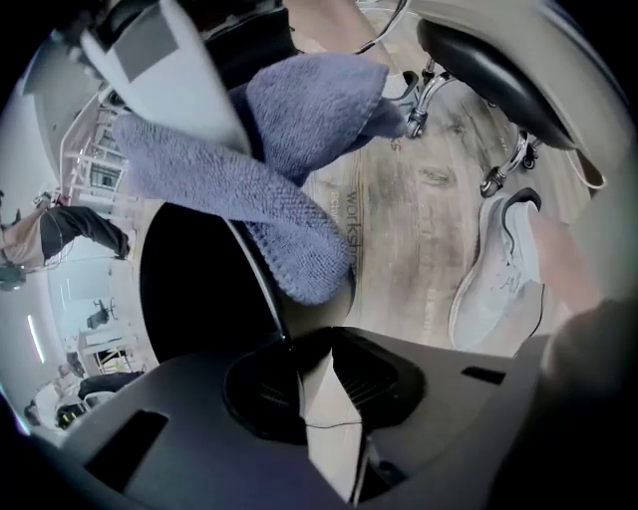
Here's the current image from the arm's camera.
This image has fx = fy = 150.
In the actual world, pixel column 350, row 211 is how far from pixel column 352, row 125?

~0.252 meters.

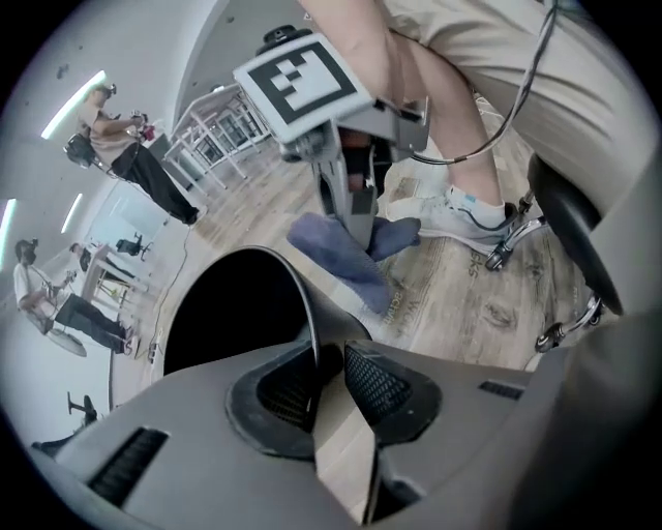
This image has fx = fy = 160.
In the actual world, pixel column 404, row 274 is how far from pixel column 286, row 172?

~0.975 meters.

